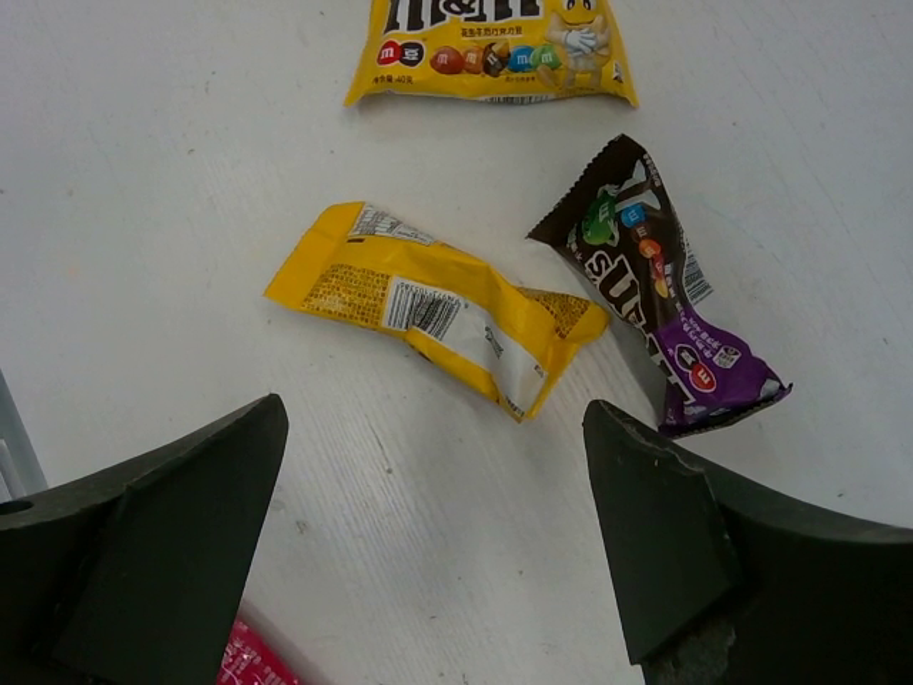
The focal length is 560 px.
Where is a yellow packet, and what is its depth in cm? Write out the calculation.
Pixel: (363, 270)
Edge pixels: (303, 237), (566, 366)
Apparent span = sqrt((566 - 303)^2 + (366 - 237)^2) = 293 px
True span: about 12.6 cm
Distance from the camera = focal length * true span / apparent span = 560 * 12.6 / 293 = 24.1 cm
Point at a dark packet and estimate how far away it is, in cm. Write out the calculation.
Pixel: (614, 227)
Edge pixels: (579, 180), (738, 420)
Apparent span = sqrt((738 - 579)^2 + (420 - 180)^2) = 288 px
True span: about 11.0 cm
Distance from the camera = focal length * true span / apparent span = 560 * 11.0 / 288 = 21.4 cm
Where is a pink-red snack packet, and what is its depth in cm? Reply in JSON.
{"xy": [248, 662], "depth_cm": 24.1}
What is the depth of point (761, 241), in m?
0.246
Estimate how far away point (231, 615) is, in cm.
11.7
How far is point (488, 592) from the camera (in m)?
0.244
